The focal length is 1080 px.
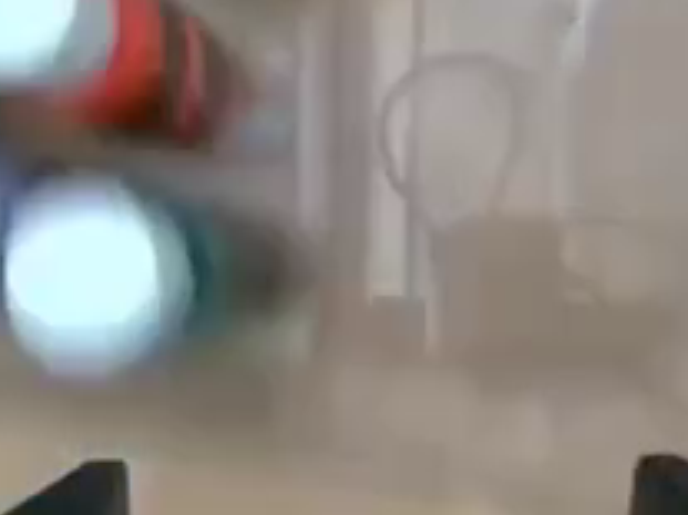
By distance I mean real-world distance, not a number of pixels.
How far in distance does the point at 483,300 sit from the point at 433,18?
0.217 ft

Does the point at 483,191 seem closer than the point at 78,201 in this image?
No

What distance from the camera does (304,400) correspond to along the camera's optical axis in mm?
259

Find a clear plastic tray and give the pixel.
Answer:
[536,131]

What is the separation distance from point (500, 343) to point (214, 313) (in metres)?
0.080

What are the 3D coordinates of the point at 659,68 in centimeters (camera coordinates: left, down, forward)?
(-7.0, -4.2, 24.6)

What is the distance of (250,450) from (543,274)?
8.2 cm

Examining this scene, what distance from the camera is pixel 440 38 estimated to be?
25.3 centimetres

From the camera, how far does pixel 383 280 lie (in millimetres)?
256

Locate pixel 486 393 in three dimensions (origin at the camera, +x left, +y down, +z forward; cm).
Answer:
(-3.3, 3.2, 25.3)

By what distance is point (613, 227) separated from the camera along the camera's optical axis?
0.248 metres

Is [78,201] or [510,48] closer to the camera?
[78,201]

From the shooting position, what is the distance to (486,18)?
0.824 feet

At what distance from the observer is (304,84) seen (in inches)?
10.15

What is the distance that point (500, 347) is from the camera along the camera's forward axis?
0.826 feet

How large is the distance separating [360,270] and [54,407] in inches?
3.37

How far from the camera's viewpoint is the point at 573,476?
0.250m
